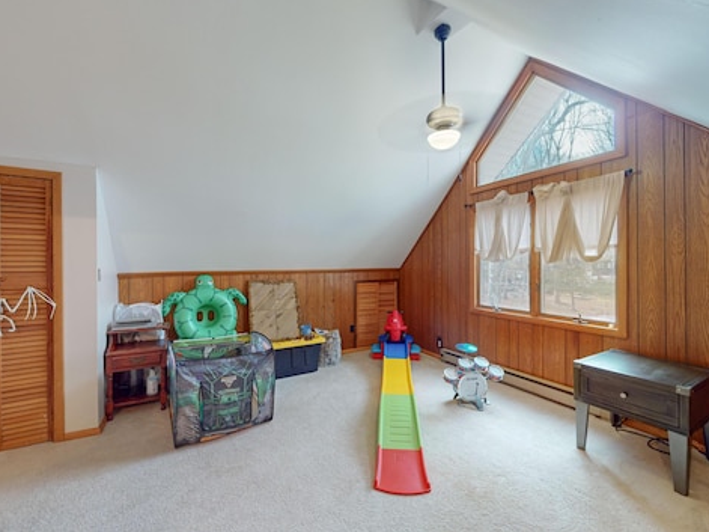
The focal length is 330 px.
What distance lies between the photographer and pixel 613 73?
1719mm

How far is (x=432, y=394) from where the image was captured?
3.21 metres

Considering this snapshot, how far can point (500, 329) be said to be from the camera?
139 inches

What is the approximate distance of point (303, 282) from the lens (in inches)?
178

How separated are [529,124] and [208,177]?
3.12 meters

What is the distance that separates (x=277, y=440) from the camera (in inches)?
95.7

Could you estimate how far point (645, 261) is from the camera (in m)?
2.45

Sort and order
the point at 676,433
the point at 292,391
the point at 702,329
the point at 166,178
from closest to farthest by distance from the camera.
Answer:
the point at 676,433 → the point at 702,329 → the point at 166,178 → the point at 292,391

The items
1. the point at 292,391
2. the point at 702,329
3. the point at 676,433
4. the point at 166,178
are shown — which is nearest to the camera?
the point at 676,433

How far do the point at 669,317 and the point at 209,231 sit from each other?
157 inches

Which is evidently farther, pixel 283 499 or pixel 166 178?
pixel 166 178

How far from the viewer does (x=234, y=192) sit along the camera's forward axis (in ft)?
10.2

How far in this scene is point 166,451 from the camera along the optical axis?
231 centimetres

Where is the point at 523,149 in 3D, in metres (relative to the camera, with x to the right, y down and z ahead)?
(1.71, -1.18, 3.32)

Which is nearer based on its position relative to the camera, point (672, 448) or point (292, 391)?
point (672, 448)

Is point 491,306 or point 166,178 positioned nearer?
point 166,178

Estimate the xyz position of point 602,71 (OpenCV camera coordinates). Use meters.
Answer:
(1.36, -1.07, 1.79)

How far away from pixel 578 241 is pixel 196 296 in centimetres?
372

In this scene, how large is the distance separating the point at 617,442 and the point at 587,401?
19.3 inches

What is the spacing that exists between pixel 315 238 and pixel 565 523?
3.30 m

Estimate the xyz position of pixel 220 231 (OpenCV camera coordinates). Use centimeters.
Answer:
(-143, -37, 350)

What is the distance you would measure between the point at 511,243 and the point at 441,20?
6.82 feet

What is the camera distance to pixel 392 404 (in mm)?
2888
